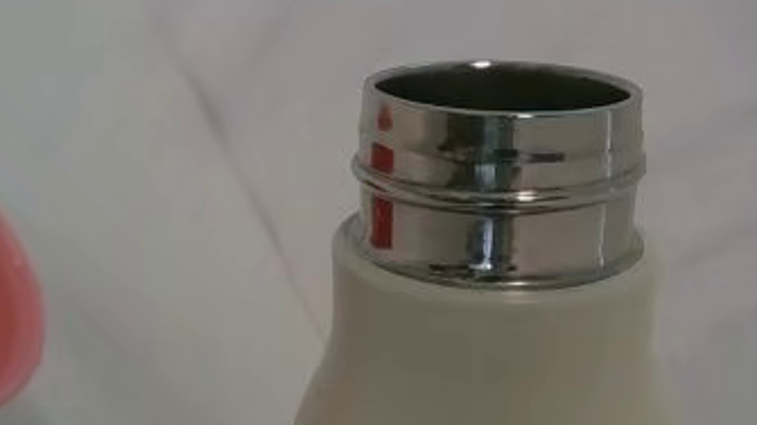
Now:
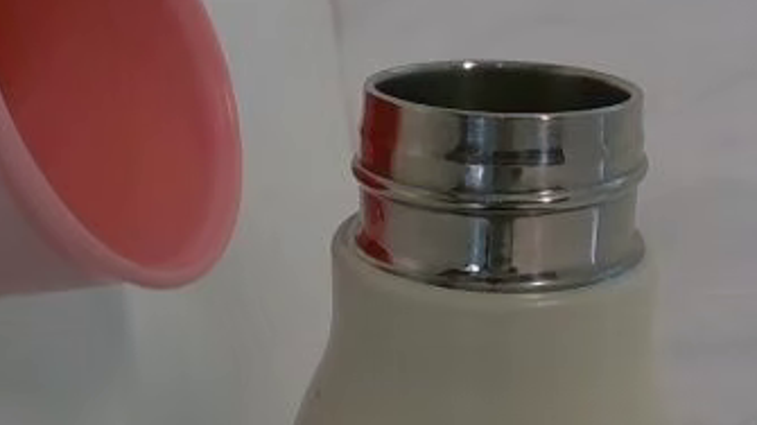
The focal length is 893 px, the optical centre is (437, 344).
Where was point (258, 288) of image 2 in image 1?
[197, 381]
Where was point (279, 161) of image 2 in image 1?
[186, 262]
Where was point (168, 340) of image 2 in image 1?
out of view
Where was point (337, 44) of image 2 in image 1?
[220, 135]
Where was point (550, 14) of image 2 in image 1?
[391, 39]
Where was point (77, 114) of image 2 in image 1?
out of view
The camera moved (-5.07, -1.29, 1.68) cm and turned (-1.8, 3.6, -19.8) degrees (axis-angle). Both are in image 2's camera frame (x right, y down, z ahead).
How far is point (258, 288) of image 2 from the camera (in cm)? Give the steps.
Same point in image 1: (197, 381)
Lens distortion: small
Without the rotation = (197, 381) rotated by (1.8, -3.6, 19.8) degrees = (143, 259)
Shift in x = 143 - 258 = -115 px
Pixels from centre = 143 - 437 = -294 px
Depth = (focal length * move right - pixels from centre * move ahead) / shift = (893 * (-5.07) - (-294) * 1.68) / (-115) = (-4527.51 - (-493.92)) / (-115) = -4033.59 / (-115) = 35.1 cm
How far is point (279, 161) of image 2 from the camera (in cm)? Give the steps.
Same point in image 1: (186, 262)
Lens distortion: small
Without the rotation = (186, 262) rotated by (1.8, -3.6, 19.8) degrees = (173, 140)
Shift in x = 173 - 279 = -106 px
Pixels from centre = 173 - 437 = -264 px
Depth = (focal length * move right - pixels from centre * move ahead) / shift = (893 * (-5.07) - (-264) * 1.68) / (-106) = (-4527.51 - (-443.52)) / (-106) = -4083.99 / (-106) = 38.5 cm
